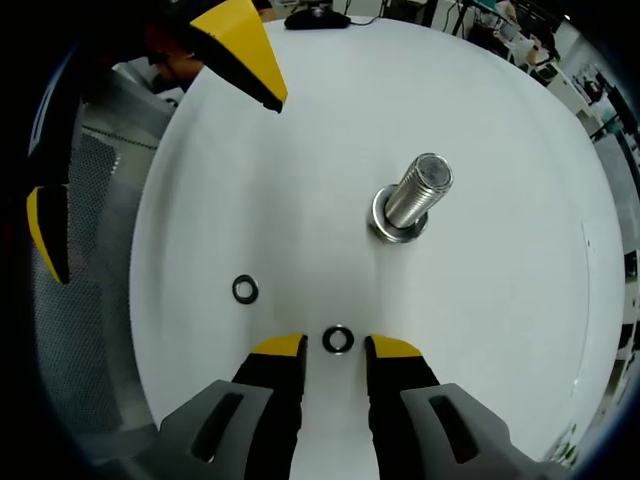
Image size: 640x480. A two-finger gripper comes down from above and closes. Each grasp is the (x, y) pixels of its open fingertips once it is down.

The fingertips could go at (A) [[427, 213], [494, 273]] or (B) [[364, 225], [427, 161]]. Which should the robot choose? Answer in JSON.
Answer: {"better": "B", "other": "finger_hits_object"}

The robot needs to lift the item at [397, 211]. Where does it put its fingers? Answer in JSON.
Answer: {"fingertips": [[372, 172], [444, 232]]}

